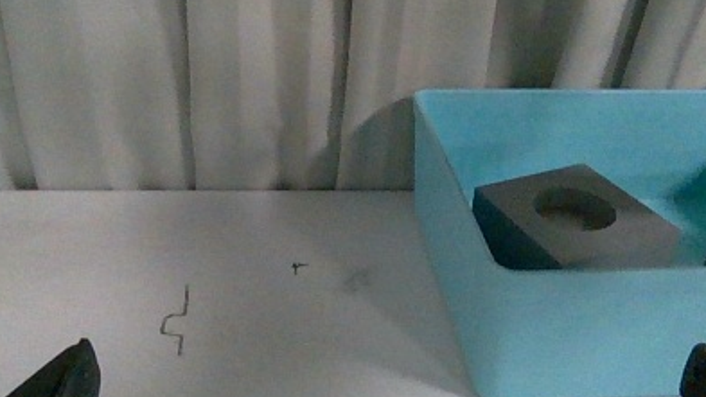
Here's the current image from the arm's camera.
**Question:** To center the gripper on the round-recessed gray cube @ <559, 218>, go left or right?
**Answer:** right

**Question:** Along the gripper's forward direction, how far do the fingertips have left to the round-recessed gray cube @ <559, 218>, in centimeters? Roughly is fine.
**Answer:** ~31 cm

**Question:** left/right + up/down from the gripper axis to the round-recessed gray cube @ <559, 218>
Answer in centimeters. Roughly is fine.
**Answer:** right: 15 cm, down: 17 cm

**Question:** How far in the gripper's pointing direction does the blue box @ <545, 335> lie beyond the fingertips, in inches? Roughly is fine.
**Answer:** ~9 in

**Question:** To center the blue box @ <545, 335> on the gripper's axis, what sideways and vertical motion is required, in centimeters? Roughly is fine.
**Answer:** right: 12 cm, down: 18 cm

